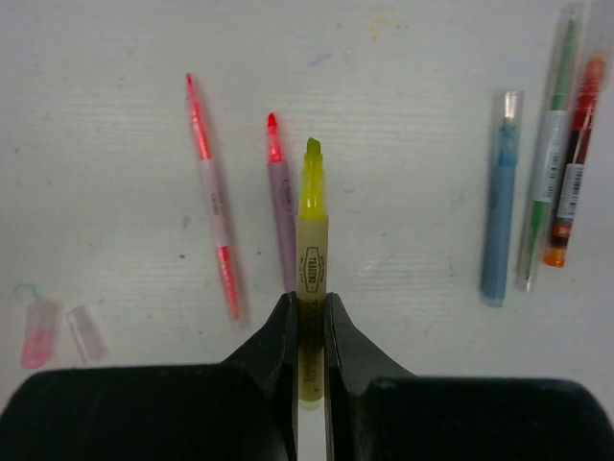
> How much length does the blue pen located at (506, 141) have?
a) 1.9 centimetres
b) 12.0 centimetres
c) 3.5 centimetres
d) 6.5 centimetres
b) 12.0 centimetres
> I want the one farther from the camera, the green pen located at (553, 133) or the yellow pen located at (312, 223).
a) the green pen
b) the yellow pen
a) the green pen
